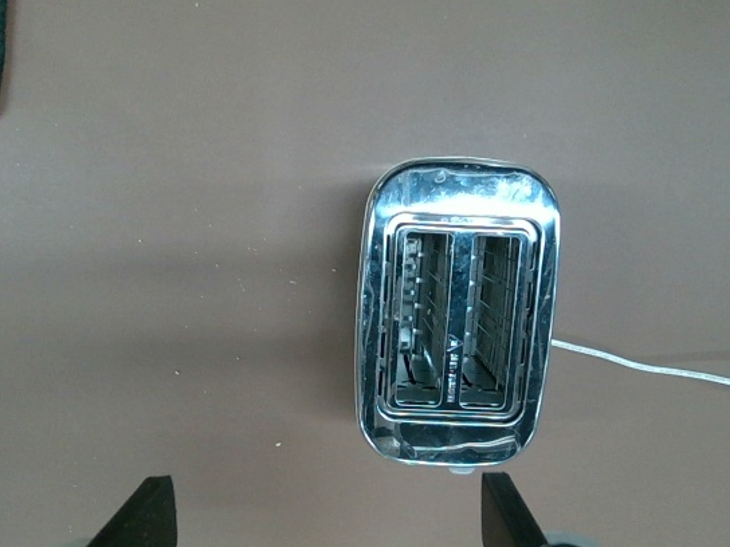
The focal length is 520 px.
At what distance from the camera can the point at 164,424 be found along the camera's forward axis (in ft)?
1.990

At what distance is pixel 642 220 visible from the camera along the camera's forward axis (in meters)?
0.575

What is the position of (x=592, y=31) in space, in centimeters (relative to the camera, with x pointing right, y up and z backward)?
(23.8, 25.3, -55.1)

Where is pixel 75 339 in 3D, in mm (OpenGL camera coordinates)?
(-334, -77, -592)

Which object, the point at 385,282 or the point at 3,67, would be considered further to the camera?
the point at 3,67

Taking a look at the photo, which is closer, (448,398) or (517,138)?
(448,398)

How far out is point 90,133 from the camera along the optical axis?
56.4 centimetres

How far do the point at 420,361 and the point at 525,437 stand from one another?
126 mm

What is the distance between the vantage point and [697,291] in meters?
0.585

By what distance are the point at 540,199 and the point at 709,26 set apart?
0.341m

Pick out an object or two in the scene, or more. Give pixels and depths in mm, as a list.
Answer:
- chrome two-slot toaster (458, 326): 410 mm

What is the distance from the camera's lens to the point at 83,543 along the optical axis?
0.626 metres

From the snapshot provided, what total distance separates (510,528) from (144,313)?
21.73 inches

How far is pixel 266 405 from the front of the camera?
0.604 meters

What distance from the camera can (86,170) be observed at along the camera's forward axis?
56.9cm

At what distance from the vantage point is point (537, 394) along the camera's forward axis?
0.424m

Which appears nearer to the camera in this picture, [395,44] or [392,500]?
[395,44]

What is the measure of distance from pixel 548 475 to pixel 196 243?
49.5 centimetres
